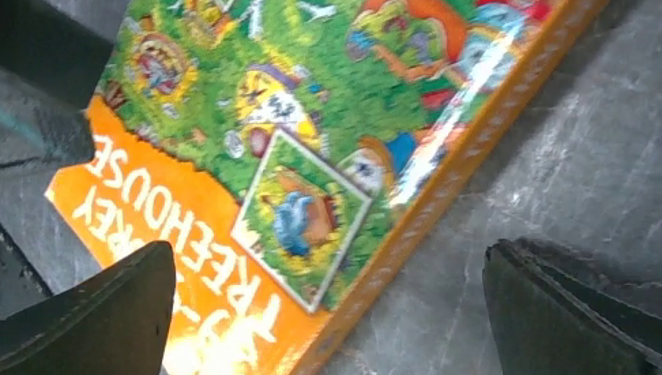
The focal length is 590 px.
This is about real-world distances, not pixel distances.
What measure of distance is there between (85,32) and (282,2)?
0.345ft

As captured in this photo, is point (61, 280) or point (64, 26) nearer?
point (64, 26)

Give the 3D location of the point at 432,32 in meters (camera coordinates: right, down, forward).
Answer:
(0.024, -0.037, 0.140)

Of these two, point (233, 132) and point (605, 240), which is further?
point (233, 132)

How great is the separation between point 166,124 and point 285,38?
58mm

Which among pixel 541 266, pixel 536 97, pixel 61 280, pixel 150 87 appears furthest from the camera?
pixel 61 280

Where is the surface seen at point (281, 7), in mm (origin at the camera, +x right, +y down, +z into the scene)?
(-14, -51, 168)

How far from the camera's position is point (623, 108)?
133mm

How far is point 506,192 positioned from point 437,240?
24 mm

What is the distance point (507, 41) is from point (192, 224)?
115mm

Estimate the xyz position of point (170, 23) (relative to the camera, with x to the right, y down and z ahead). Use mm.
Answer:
(-54, -55, 197)

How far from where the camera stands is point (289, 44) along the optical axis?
0.167 meters

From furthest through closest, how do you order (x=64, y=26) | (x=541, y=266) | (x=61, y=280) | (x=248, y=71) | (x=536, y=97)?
(x=61, y=280), (x=64, y=26), (x=248, y=71), (x=536, y=97), (x=541, y=266)

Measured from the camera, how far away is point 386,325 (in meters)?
0.176

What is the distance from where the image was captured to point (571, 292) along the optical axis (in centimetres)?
10.4

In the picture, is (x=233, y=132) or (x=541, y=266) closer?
(x=541, y=266)

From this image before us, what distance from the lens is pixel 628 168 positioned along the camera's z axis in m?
0.133

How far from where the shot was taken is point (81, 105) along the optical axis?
0.791ft

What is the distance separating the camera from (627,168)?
133 millimetres

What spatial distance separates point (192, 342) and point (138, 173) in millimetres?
62

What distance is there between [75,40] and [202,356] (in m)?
0.133

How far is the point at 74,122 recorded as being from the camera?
5.99 inches

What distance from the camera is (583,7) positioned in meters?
0.130
